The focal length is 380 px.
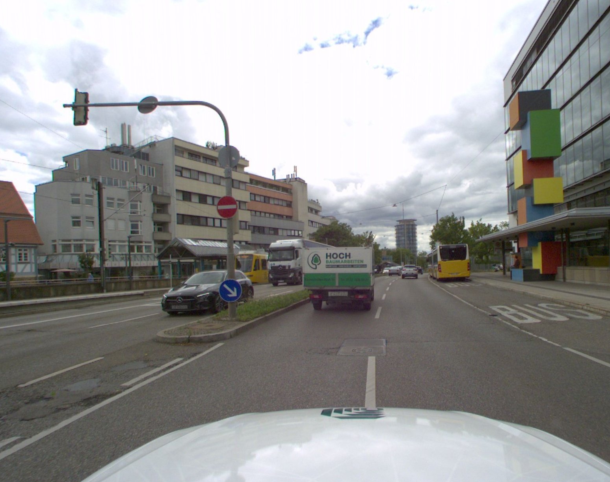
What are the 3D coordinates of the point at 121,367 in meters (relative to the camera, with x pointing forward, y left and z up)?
(6.25, 2.82, -1.97)

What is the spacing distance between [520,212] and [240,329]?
22.9 meters

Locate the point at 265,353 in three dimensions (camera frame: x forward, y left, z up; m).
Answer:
(6.74, 0.67, -1.97)

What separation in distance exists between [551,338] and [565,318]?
2.80m

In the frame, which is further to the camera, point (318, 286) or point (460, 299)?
point (460, 299)

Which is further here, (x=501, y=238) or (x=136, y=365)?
(x=501, y=238)

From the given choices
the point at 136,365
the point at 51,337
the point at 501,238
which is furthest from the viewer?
the point at 501,238

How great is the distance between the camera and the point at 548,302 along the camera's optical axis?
1251 centimetres

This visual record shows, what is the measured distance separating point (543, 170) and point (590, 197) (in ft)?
19.5

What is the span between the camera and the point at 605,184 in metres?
23.9

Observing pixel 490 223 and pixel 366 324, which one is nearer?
pixel 366 324

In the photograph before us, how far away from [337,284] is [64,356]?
6.66 metres

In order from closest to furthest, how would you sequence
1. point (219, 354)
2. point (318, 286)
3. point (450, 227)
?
1. point (219, 354)
2. point (318, 286)
3. point (450, 227)

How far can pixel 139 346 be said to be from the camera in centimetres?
785

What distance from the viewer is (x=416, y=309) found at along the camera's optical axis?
12.5 meters

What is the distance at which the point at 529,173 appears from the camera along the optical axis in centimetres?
2337

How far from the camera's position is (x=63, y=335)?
31.4 feet

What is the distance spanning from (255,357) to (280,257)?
25901 mm

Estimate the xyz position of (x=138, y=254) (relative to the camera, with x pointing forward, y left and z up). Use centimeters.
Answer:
(5889, 2379, -204)

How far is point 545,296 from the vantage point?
13662mm

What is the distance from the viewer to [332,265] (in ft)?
37.2

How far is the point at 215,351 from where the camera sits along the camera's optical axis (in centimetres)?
709

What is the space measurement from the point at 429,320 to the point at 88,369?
7.78 m
